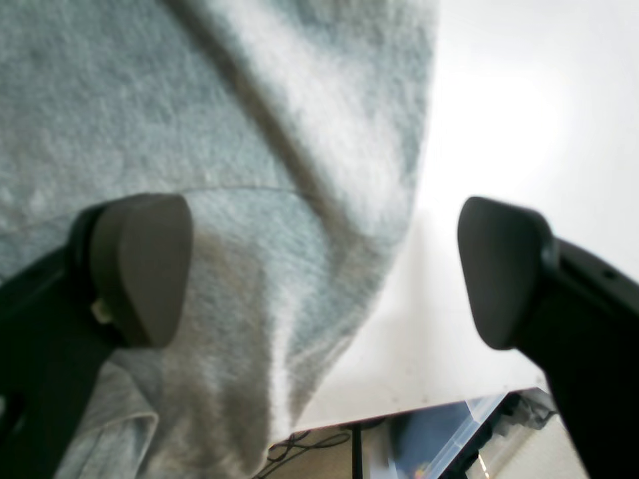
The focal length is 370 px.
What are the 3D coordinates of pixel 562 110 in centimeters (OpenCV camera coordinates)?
(8.3, -4.4, 12.4)

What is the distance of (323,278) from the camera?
130 millimetres

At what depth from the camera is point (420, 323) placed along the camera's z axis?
0.14 meters

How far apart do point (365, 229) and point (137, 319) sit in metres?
0.07

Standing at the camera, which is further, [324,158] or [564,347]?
[324,158]

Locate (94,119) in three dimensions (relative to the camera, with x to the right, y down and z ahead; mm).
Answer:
(-82, -44, 133)

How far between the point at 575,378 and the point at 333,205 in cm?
7.4

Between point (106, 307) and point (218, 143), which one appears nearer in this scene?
point (106, 307)

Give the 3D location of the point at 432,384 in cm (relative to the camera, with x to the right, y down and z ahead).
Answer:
(4.5, 5.7, 14.3)

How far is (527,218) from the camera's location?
0.217 ft

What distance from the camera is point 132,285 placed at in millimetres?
66

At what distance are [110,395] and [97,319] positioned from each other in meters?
0.09

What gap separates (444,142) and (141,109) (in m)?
0.11

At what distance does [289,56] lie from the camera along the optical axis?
0.12 meters

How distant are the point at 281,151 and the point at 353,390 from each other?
0.318ft

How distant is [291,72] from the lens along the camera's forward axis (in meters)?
0.11

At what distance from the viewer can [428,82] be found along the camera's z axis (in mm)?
119

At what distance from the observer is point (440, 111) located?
127 mm

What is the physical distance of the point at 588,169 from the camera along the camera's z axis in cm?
12.7

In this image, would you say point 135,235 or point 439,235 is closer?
point 135,235

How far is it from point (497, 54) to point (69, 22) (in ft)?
0.49
